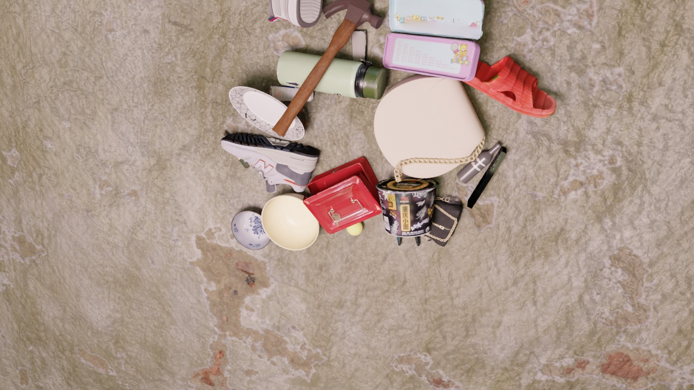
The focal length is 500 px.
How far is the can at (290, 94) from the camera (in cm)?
111.5
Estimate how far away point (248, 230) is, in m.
1.286
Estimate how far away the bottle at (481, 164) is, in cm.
108.4
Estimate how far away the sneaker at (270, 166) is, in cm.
119.8
